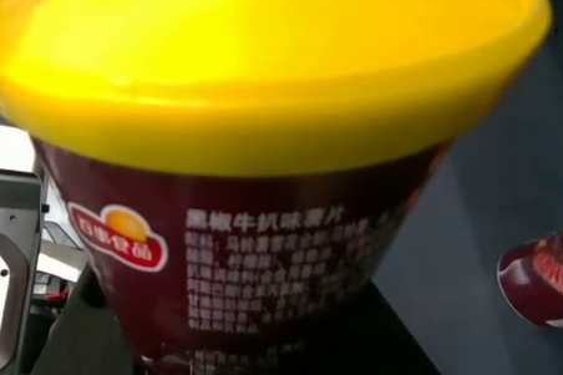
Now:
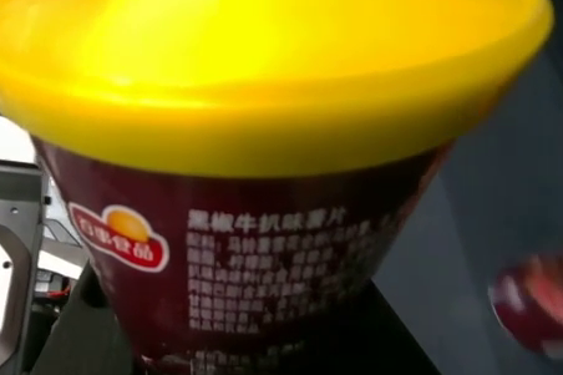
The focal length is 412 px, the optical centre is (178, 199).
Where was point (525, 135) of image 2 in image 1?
[530, 128]
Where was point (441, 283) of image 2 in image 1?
[453, 263]
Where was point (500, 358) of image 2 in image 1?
[506, 332]
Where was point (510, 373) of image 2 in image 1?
[515, 345]
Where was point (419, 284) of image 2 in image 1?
[432, 264]
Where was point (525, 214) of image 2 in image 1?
[530, 202]
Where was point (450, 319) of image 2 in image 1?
[461, 296]
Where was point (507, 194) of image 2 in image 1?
[514, 183]
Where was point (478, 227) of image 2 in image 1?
[487, 213]
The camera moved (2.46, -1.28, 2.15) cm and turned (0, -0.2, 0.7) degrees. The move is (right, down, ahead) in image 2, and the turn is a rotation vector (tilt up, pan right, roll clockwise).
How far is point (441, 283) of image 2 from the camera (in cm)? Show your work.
Match in image 1: (453, 263)
Lens distortion: small
Without the rotation = (453, 263) rotated by (0, 0.2, -0.7) degrees = (456, 260)
Shift in y = 260 - 283 = -23 px
Pixels from centre = 260 - 199 = 61 px
Depth = (focal length * move down - pixels from centre * move ahead) / shift = (412 * (-1.28) - 61 * 2.15) / (-23) = (-527.36 - 131.15) / (-23) = -658.51 / (-23) = 28.6 cm
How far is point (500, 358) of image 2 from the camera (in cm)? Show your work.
Match in image 1: (506, 332)
Lens distortion: small
Without the rotation = (506, 332) rotated by (0, 0.2, -0.7) degrees = (510, 328)
Shift in y = 328 - 358 = -30 px
Pixels from centre = 328 - 199 = 129 px
Depth = (focal length * move down - pixels from centre * move ahead) / shift = (412 * (-1.28) - 129 * 2.15) / (-30) = (-527.36 - 277.35) / (-30) = -804.71 / (-30) = 26.8 cm
